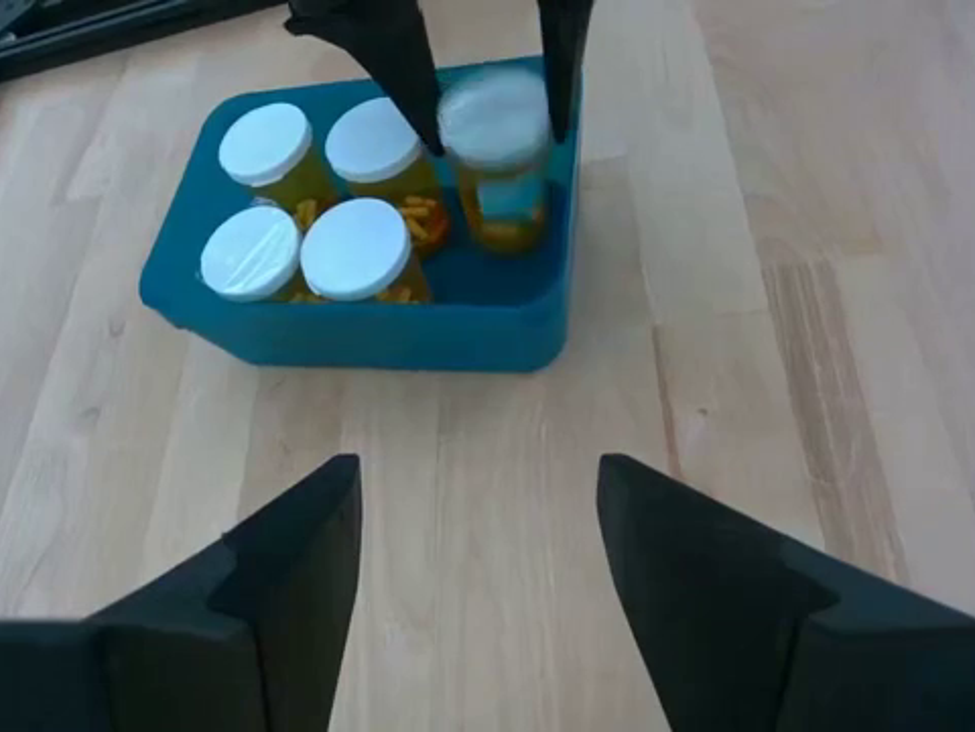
Could you work out how far sideways the hand must move to line up with the white cap located at x=358, y=240?
1. left by 36 millimetres
2. right by 36 millimetres
1.
Tell me whether the blue bin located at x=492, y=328 is left or right of the end effector.
1. left
2. right
2.
Along the approach axis only, how far from the fingertips to the white cap located at x=358, y=240?
1. 268 millimetres
2. 163 millimetres
2.
How far does the arm still need to advance before the fingertips are even with the blue bin?
1. 136 millimetres
2. 251 millimetres
1.
